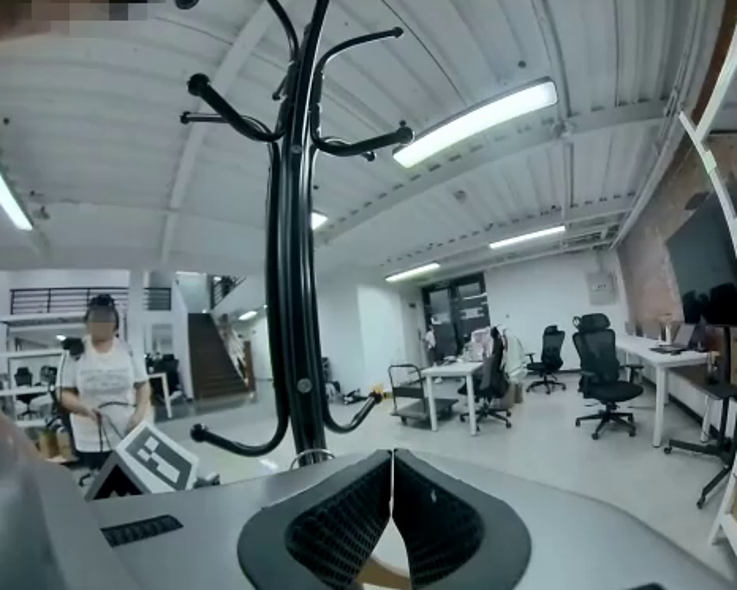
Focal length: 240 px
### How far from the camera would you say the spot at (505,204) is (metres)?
3.17

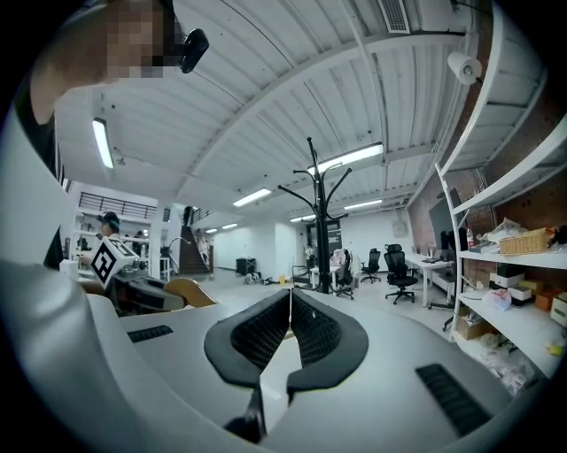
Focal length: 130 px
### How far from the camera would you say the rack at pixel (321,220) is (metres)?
0.60

